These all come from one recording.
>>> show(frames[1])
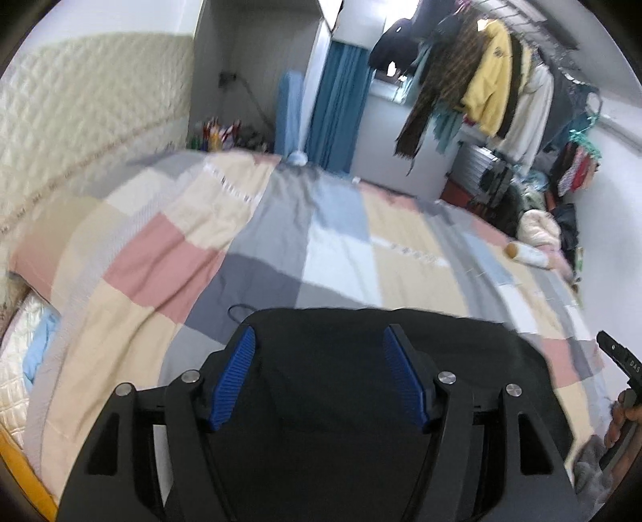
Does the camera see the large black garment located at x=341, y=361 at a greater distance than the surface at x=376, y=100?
No
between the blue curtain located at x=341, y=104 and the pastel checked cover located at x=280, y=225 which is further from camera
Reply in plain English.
Between the blue curtain located at x=341, y=104 and the pastel checked cover located at x=280, y=225, the greater distance from the camera belongs to the blue curtain.
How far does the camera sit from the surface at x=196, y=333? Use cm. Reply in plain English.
By my estimate, the surface at x=196, y=333 is 31.9 centimeters from the camera.
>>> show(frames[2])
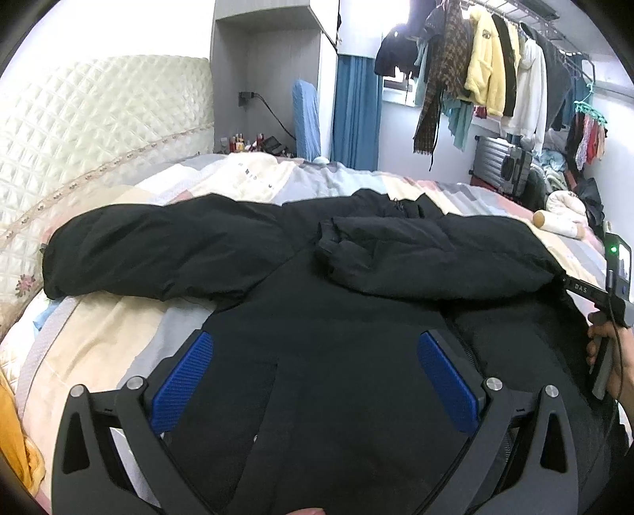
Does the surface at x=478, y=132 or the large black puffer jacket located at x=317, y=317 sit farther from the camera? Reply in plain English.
Checking the surface at x=478, y=132 against the large black puffer jacket located at x=317, y=317, the farther from the camera turns out to be the surface at x=478, y=132.
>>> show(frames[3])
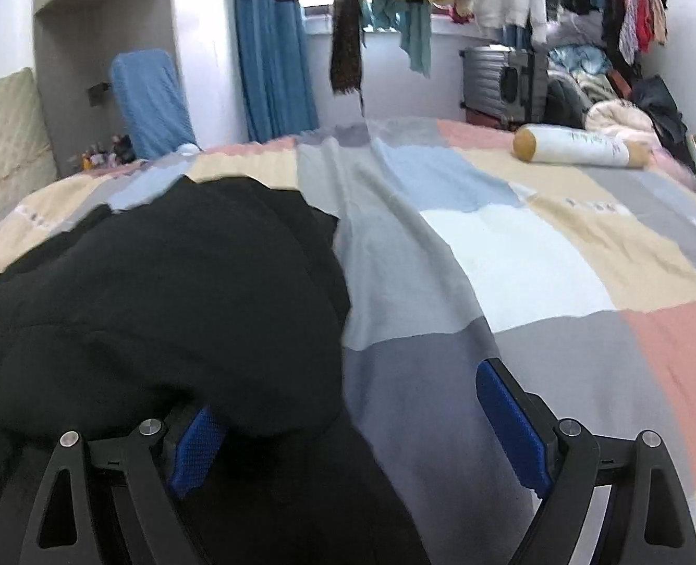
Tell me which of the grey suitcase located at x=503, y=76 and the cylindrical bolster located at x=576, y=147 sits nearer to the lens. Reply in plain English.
Between the cylindrical bolster located at x=576, y=147 and the grey suitcase located at x=503, y=76, the nearer to the camera turns out to be the cylindrical bolster.
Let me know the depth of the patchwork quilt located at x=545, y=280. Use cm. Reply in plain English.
Relative to the camera, the patchwork quilt located at x=545, y=280 sits at a depth of 23.9 centimeters.
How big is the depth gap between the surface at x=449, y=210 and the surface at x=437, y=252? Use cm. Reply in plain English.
The depth gap between the surface at x=437, y=252 and the farther surface at x=449, y=210 is 6.8 centimeters.
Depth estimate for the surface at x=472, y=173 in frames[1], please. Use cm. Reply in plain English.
The estimated depth of the surface at x=472, y=173 in frames[1] from the camera is 163.6 centimeters.
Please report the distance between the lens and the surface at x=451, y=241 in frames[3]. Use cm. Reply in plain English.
Relative to the camera, the surface at x=451, y=241 in frames[3] sits at a depth of 28.8 centimeters.
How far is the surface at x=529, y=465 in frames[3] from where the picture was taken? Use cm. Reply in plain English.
The z-distance from the camera to the surface at x=529, y=465 in frames[3] is 6.1 centimeters.
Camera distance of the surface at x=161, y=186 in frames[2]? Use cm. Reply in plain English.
The surface at x=161, y=186 in frames[2] lies at roughly 45.4 centimeters from the camera.
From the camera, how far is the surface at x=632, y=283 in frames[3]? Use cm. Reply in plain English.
The surface at x=632, y=283 in frames[3] appears at a camera distance of 22.8 centimeters.
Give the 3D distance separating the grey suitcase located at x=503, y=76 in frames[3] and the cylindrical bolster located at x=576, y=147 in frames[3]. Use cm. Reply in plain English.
Straight-line distance, the grey suitcase located at x=503, y=76 in frames[3] to the cylindrical bolster located at x=576, y=147 in frames[3]: 108.4 centimeters.
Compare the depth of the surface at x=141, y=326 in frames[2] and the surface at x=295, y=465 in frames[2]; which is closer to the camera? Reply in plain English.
Out of the surface at x=141, y=326 in frames[2] and the surface at x=295, y=465 in frames[2], closest to the camera is the surface at x=295, y=465 in frames[2].
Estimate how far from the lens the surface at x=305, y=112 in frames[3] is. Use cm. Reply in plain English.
Seen from the camera, the surface at x=305, y=112 in frames[3] lies at a depth of 169.9 centimeters.
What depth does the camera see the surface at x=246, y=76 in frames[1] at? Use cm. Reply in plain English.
The camera depth at the surface at x=246, y=76 in frames[1] is 95.1 centimeters.
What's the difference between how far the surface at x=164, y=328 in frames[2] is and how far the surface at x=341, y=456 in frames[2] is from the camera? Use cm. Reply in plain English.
The depth gap between the surface at x=341, y=456 in frames[2] and the farther surface at x=164, y=328 in frames[2] is 11.3 centimeters.
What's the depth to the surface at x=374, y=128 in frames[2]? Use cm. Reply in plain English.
From where the picture was taken, the surface at x=374, y=128 in frames[2] is about 176.8 centimeters away.
